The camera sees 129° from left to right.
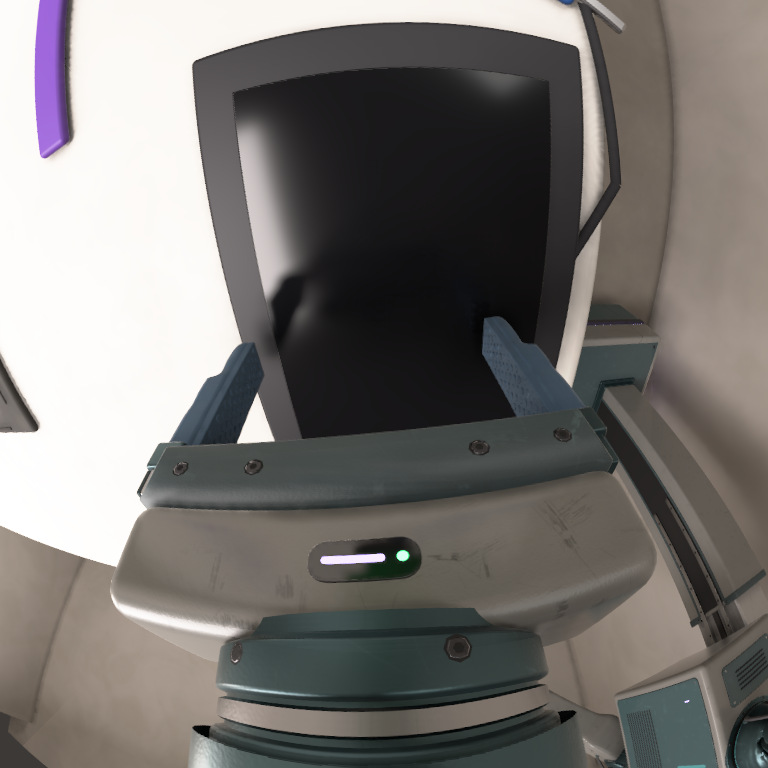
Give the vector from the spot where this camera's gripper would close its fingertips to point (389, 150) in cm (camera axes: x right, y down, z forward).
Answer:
(0.9, -8.0, -4.2)

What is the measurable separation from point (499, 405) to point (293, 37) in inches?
8.77

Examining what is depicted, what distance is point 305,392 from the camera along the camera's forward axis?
0.623ft

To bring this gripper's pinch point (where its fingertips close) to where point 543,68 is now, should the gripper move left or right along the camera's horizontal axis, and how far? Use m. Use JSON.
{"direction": "right", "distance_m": 0.078}

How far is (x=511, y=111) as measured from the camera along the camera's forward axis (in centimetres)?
10.8

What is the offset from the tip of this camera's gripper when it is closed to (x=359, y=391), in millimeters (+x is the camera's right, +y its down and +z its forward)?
(-7, 22, 28)

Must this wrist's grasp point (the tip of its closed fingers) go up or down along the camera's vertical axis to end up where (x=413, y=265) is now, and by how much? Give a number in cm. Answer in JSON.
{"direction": "up", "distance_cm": 3.6}

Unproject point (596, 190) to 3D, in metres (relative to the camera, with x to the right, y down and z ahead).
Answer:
(0.109, -0.100, 0.133)

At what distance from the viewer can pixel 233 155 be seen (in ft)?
0.385

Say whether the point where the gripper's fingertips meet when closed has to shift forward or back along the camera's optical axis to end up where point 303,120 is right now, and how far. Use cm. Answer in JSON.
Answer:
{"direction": "back", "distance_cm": 5.2}

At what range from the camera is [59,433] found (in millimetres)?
218

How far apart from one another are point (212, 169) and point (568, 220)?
169 millimetres

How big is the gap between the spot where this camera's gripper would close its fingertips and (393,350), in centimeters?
1.8

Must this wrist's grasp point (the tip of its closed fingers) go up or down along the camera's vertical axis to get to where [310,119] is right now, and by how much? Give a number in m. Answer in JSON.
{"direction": "up", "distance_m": 0.092}

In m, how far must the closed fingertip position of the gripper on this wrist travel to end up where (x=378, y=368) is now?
0.022

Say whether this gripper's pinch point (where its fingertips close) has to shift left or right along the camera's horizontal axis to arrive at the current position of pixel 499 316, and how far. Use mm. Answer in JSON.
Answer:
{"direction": "right", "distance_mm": 66}

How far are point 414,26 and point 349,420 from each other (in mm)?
210

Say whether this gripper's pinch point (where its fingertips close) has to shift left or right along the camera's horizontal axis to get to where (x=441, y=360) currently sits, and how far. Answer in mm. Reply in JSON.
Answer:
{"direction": "right", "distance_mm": 37}

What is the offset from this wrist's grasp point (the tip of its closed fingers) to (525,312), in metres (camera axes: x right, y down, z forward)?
(0.080, -0.019, 0.002)

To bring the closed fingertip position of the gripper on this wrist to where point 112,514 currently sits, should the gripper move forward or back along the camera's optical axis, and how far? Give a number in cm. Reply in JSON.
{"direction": "forward", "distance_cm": 12.8}
